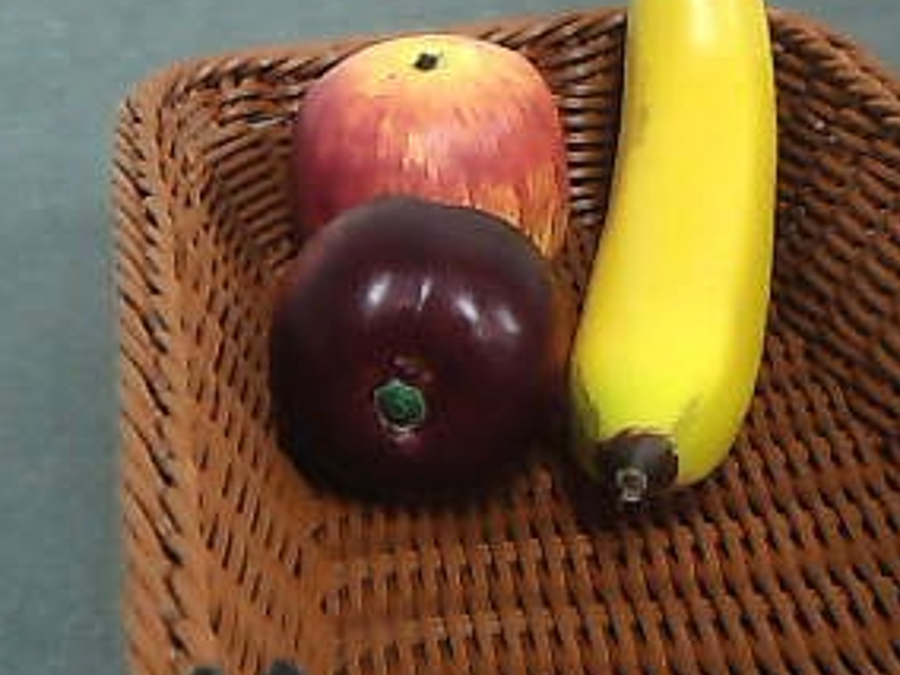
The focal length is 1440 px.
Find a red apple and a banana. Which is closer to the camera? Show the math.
Red apple: pixel (429, 115), depth: about 33.4 cm
Banana: pixel (670, 343), depth: about 28.9 cm
Comparison: 28.9 < 33.4
Answer: banana
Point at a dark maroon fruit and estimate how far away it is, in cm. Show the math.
Pixel: (416, 359)
Edge pixels: (415, 201), (415, 499)
Span in the image = 499 - 201 = 298 px
Actual span: about 6.2 cm
Depth = focal length * actual span / span in the image = 1440 * 6.2 / 298 = 30.0 cm
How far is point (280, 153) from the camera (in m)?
0.398
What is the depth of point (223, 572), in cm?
23.7
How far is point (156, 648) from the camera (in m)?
0.213
